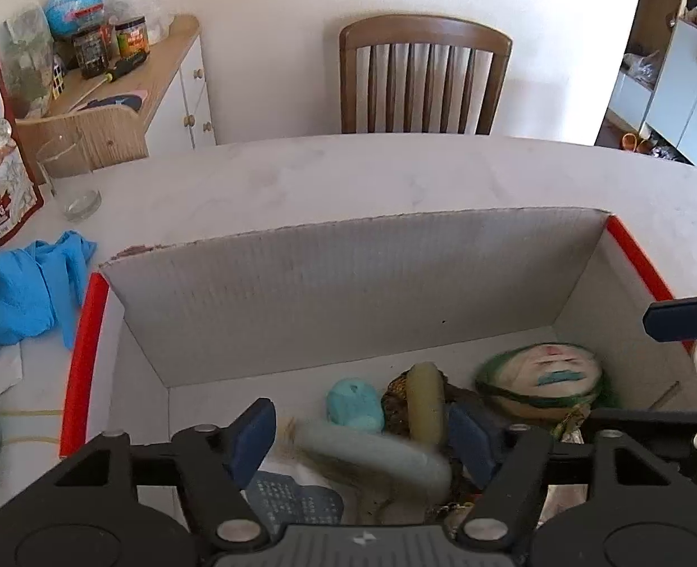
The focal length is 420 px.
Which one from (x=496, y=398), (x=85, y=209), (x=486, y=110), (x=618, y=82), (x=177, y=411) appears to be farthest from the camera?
(x=618, y=82)

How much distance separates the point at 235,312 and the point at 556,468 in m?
0.169

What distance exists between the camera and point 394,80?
97.8 centimetres

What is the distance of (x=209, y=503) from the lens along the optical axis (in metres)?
0.066

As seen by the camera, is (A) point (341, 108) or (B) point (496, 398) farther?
(A) point (341, 108)

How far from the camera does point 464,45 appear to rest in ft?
2.951

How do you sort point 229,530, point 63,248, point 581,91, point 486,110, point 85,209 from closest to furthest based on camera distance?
1. point 229,530
2. point 63,248
3. point 85,209
4. point 486,110
5. point 581,91

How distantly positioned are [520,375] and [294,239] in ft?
0.441

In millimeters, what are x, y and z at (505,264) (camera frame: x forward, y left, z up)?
(224, -88, 11)

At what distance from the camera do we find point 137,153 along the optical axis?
1.463 ft

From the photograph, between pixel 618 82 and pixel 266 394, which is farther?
pixel 618 82

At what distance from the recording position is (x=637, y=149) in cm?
209.0

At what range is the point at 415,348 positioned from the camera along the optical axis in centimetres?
26.7

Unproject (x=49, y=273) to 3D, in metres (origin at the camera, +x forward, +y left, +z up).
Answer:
(0.267, 0.232, 0.011)

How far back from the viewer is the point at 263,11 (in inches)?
33.08

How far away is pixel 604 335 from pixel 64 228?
0.473 m

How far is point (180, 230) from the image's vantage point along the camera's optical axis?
349 millimetres

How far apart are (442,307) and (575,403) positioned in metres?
0.095

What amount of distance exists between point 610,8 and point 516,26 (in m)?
0.358

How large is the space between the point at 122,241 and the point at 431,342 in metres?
0.279

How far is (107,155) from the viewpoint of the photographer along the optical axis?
43.4 centimetres

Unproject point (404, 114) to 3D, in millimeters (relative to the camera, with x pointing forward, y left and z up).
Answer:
(1051, -144, 451)

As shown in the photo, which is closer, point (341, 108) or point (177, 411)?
point (177, 411)
